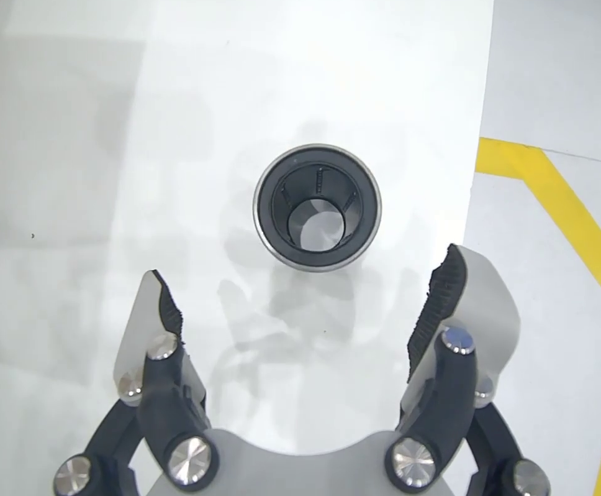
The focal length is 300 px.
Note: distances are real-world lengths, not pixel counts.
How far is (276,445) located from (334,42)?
0.260m

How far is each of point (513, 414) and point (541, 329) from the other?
240 millimetres

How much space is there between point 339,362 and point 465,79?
7.71 inches

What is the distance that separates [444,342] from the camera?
7.7cm

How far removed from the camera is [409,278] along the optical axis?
0.589ft

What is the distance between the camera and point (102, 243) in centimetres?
19.6

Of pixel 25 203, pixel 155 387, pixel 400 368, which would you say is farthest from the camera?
pixel 25 203

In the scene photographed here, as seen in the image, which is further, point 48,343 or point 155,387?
point 48,343

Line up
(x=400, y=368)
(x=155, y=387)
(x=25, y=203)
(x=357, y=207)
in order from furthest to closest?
1. (x=25, y=203)
2. (x=400, y=368)
3. (x=357, y=207)
4. (x=155, y=387)

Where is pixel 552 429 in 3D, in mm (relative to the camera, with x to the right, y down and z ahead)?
(678, 490, 704)

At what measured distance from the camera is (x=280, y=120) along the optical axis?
7.45 inches

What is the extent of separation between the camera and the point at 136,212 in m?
0.195

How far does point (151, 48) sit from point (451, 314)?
238 mm

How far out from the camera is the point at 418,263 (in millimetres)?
179

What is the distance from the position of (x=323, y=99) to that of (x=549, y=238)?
2.794 feet

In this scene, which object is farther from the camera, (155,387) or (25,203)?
(25,203)

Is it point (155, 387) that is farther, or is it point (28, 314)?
point (28, 314)

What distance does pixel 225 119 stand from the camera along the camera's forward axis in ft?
0.630

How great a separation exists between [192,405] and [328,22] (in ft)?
0.730

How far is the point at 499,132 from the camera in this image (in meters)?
0.765

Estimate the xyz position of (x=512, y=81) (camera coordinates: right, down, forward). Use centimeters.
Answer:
(58.3, -46.3, 77.0)

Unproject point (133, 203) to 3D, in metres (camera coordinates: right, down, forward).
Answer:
(-0.109, -0.028, 0.195)

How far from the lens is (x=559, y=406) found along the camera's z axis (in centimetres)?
70.6
